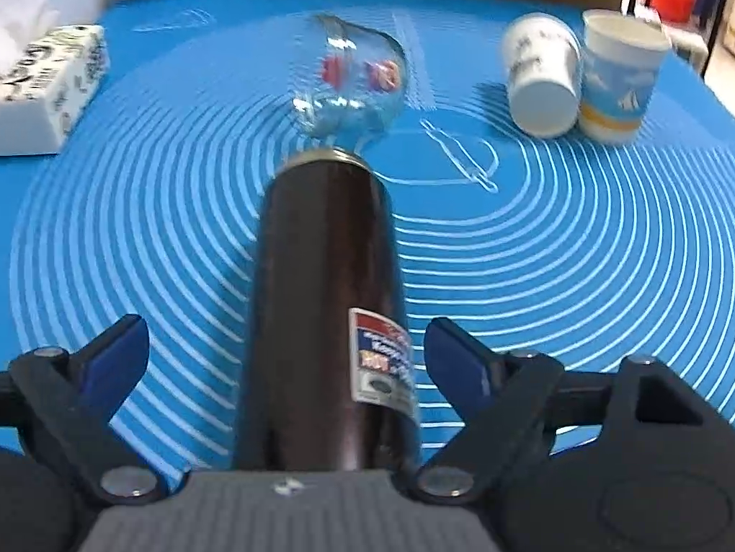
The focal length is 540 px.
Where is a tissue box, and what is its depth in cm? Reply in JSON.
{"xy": [25, 110], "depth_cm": 34.8}
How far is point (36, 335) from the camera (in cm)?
24.9
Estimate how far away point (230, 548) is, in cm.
4.9
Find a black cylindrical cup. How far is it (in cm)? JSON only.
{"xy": [329, 381], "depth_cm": 15.1}
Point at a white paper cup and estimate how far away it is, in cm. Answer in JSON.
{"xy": [541, 49], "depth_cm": 35.9}
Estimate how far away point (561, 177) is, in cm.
33.3
